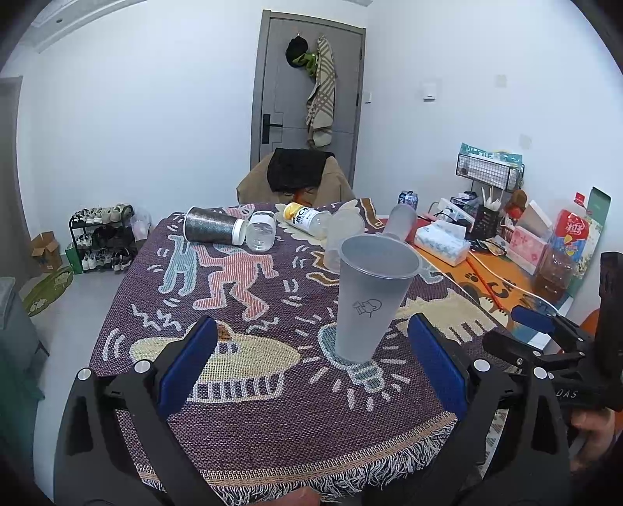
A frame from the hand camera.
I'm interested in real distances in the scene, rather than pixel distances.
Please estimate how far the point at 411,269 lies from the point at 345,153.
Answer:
roughly 1.91 m
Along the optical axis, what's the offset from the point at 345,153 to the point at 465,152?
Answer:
roughly -1.13 m
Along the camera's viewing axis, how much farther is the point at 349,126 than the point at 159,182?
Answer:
roughly 0.27 m
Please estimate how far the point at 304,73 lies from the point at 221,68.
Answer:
roughly 0.64 m
